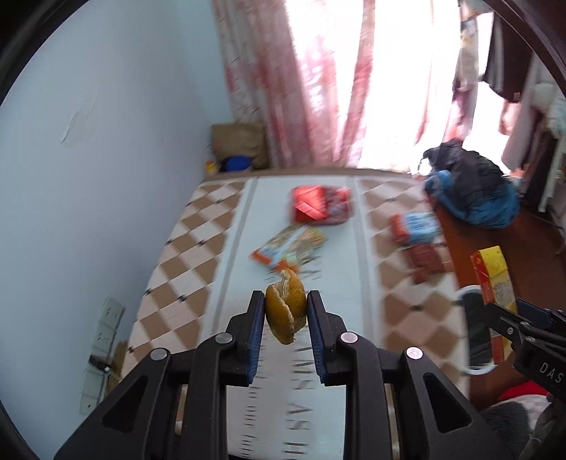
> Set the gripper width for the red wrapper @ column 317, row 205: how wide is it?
Looks like 102 millimeters.
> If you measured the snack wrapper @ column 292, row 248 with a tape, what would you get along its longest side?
Probably 106 millimeters.
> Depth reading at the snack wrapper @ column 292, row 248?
I'd say 347 millimeters.
